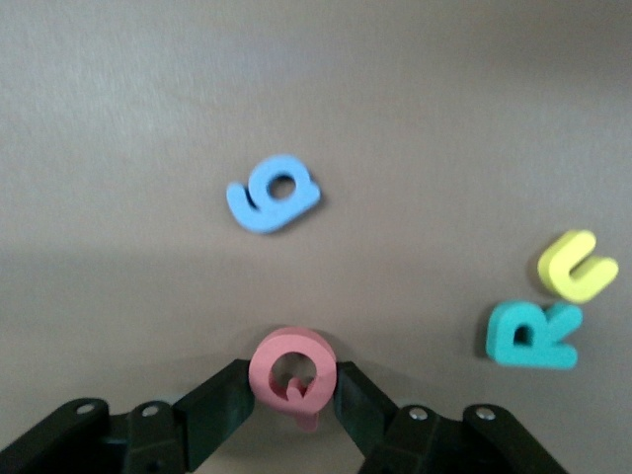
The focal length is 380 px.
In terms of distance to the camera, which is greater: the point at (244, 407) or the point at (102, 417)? The point at (244, 407).
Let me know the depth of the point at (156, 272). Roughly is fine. 15 centimetres.
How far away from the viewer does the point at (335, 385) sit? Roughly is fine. 14 centimetres.
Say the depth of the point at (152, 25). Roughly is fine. 15 centimetres.
